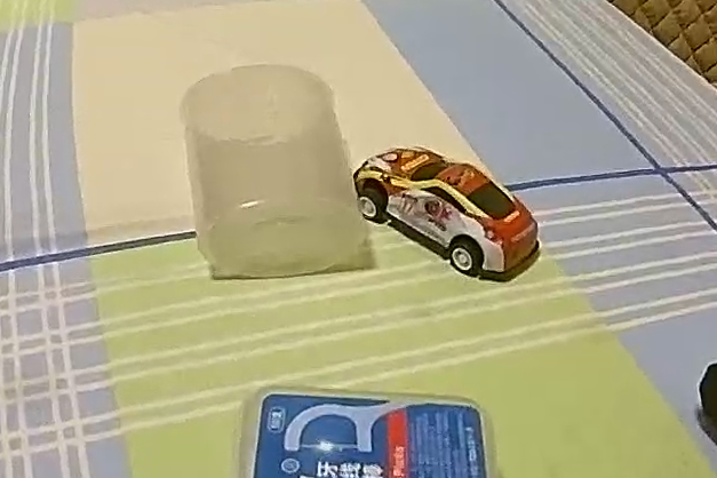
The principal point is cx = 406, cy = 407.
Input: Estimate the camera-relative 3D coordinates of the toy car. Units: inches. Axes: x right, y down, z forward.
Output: (1.0, -1.9, 10.4)
